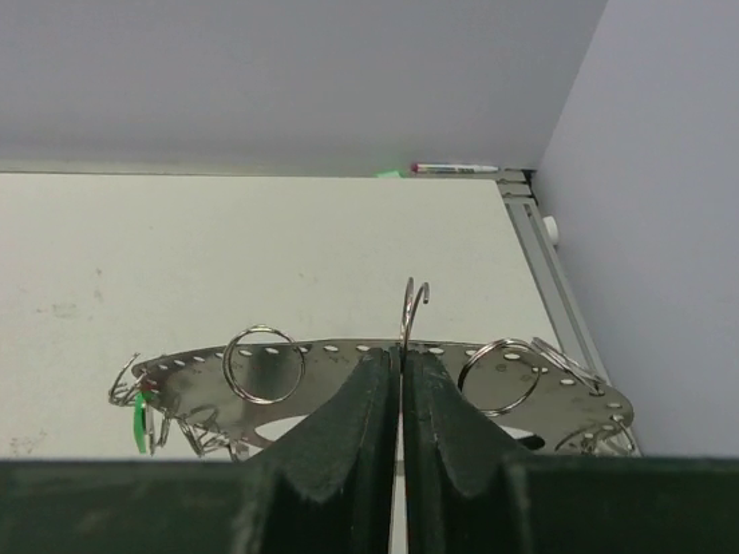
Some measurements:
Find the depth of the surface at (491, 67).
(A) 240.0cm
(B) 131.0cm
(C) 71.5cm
C
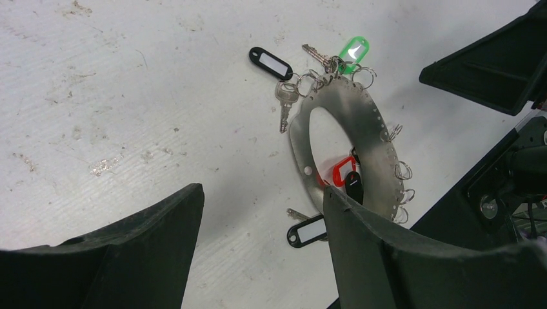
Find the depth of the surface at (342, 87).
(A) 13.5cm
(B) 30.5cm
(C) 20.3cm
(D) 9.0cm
B
